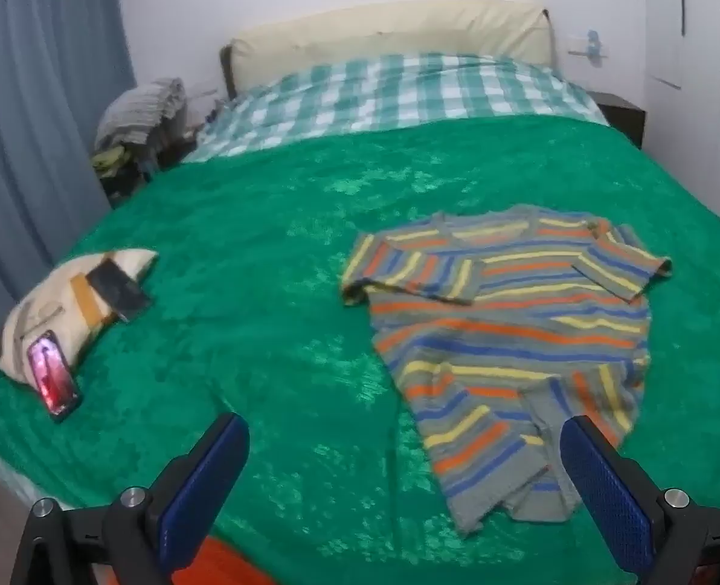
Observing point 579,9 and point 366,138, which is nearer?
point 366,138

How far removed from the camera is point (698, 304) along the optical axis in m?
0.368

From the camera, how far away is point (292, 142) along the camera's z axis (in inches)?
48.70

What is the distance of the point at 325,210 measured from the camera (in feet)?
2.449

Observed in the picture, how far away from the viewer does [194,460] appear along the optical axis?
8.2 centimetres

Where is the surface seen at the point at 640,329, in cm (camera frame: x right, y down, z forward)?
(34.9, 4.4, 36.9)

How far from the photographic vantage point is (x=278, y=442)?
365mm

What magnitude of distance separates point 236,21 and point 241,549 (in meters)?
2.337

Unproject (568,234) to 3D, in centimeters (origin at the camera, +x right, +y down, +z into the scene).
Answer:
(33.6, -9.8, 53.5)

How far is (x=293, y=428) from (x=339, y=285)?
0.763 ft

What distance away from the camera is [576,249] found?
505 mm

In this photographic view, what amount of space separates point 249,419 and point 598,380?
0.374m

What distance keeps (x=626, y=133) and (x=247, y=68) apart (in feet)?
6.539

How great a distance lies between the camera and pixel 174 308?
588mm

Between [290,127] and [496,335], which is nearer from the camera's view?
[496,335]

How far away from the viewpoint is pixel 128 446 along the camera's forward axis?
38.1 centimetres

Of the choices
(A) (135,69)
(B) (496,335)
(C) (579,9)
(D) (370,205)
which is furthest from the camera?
(A) (135,69)

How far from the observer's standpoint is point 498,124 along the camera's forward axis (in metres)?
1.050

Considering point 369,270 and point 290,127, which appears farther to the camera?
point 290,127

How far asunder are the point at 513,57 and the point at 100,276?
72.80 inches

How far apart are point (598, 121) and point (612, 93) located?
863mm

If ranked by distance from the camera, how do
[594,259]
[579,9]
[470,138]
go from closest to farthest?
1. [594,259]
2. [470,138]
3. [579,9]

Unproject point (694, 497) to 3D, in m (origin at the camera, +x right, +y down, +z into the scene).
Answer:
(0.316, 0.197, 0.206)
